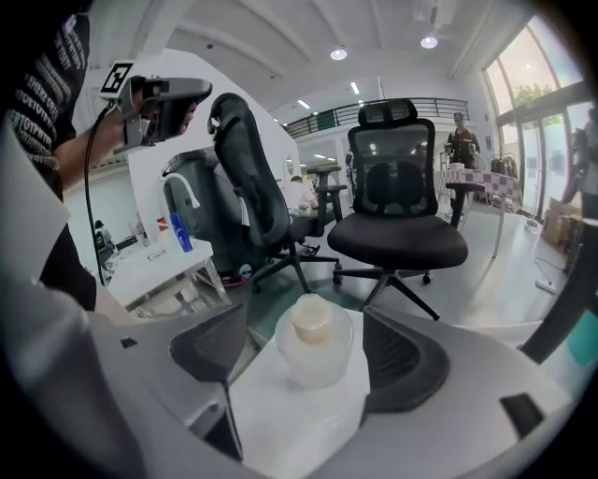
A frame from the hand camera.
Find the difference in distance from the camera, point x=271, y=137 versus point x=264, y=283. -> roughly 6.2 feet
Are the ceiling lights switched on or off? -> The ceiling lights are switched on.
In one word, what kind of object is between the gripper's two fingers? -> Bottle
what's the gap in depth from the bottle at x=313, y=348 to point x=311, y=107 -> roughly 15.6 feet
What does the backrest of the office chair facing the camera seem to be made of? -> It seems to be made of dark mesh on a plastic frame.
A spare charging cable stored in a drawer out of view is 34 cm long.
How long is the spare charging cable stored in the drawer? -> 34 cm
